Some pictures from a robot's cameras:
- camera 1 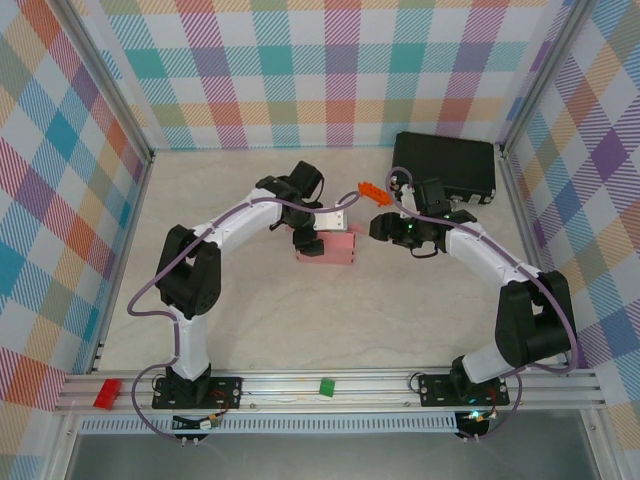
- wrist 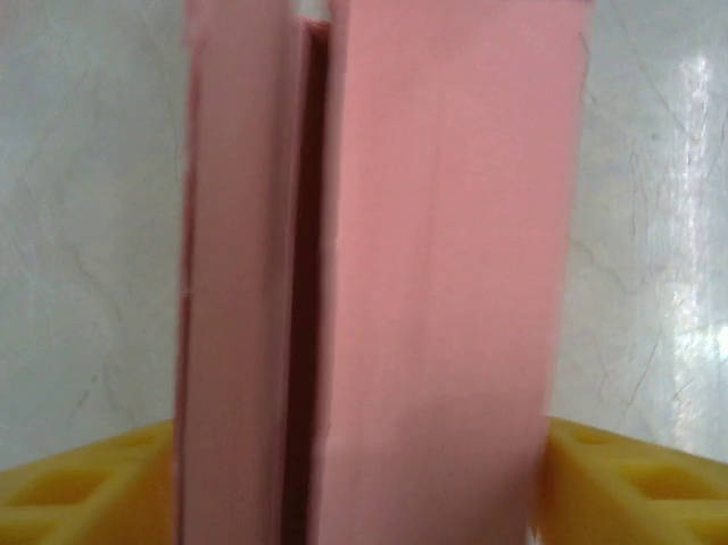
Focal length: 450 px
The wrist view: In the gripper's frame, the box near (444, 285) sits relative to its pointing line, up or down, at 3.9 cm up.
